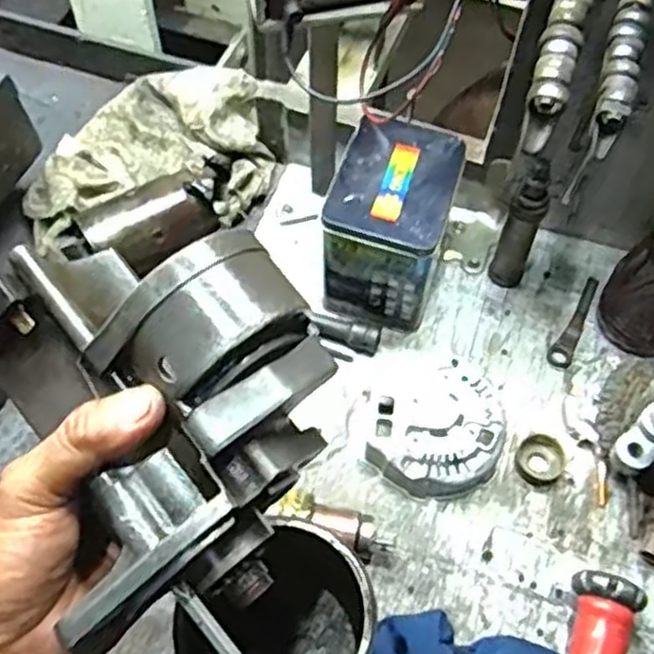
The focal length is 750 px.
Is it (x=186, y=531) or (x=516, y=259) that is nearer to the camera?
(x=186, y=531)

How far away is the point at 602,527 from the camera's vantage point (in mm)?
573

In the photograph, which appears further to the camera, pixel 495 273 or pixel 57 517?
pixel 495 273

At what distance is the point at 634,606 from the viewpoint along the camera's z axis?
0.504 metres

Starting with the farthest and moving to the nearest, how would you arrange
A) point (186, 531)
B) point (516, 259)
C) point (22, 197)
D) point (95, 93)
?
point (95, 93)
point (22, 197)
point (516, 259)
point (186, 531)

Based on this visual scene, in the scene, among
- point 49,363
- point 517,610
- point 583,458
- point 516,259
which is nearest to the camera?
point 49,363

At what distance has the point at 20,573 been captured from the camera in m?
0.297

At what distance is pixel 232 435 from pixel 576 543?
1.227 feet

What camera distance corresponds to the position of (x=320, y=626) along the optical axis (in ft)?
1.758

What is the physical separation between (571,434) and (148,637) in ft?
1.175

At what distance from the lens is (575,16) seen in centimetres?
48.9

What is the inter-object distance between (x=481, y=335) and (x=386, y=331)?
0.085m

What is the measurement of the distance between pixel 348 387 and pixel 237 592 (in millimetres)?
322

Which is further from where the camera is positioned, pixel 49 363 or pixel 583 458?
pixel 583 458

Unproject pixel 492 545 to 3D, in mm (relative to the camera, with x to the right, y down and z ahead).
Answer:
(127, 167, 566)

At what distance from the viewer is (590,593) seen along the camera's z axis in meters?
0.509

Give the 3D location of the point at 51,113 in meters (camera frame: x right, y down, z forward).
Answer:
(-0.306, -0.238, 0.847)

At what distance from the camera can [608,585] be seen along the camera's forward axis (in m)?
0.502

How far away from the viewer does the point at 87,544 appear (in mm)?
321

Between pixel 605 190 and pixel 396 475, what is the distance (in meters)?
0.318

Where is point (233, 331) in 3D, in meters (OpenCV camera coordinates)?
(-0.036, 0.002, 0.289)

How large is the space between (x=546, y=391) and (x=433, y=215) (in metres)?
0.185

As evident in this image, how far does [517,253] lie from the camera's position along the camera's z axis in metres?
0.658
